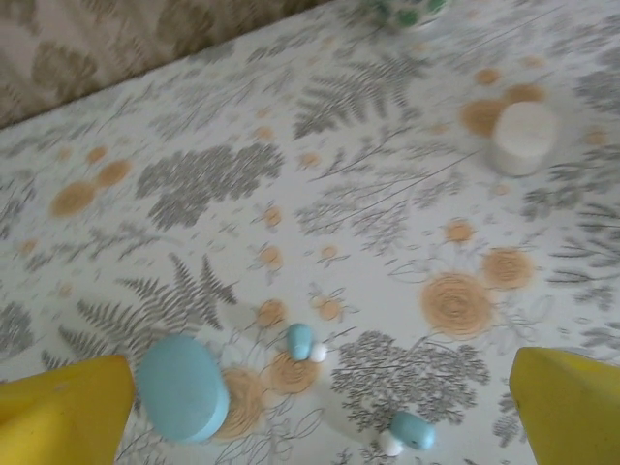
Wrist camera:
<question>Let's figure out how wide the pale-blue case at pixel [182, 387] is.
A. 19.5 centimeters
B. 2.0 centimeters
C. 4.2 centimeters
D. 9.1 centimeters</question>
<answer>C</answer>
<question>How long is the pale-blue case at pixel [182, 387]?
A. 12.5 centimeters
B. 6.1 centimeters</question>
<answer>B</answer>
